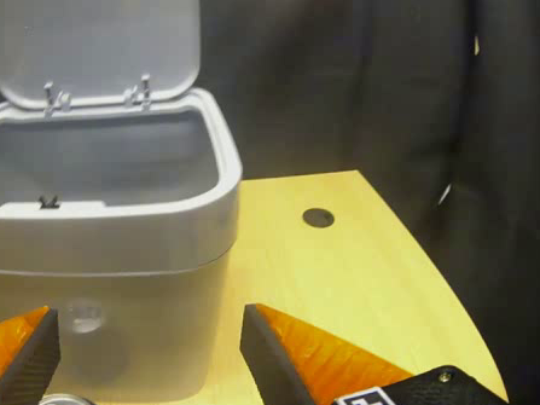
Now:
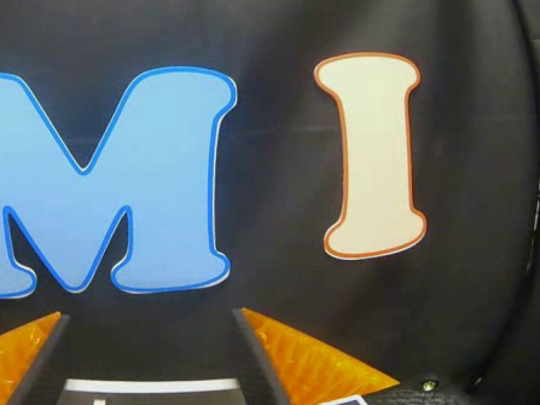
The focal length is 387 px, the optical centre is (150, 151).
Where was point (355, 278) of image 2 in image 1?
[291, 0]
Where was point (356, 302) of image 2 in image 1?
[298, 27]
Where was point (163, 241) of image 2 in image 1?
out of view
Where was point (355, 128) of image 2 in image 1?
out of view
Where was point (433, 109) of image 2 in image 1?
out of view
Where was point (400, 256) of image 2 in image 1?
out of view
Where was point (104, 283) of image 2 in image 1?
out of view
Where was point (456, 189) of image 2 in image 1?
out of view
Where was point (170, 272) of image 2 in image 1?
out of view
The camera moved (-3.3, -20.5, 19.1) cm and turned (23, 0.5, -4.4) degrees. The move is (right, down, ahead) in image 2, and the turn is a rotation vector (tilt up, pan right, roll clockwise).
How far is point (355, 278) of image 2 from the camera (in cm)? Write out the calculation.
Same point in image 1: (291, 0)
Lens distortion: too large to triangulate
Depth ≈ 43.6 cm
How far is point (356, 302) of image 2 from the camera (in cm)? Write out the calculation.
Same point in image 1: (298, 27)
Lens distortion: too large to triangulate
Depth ≈ 43.8 cm
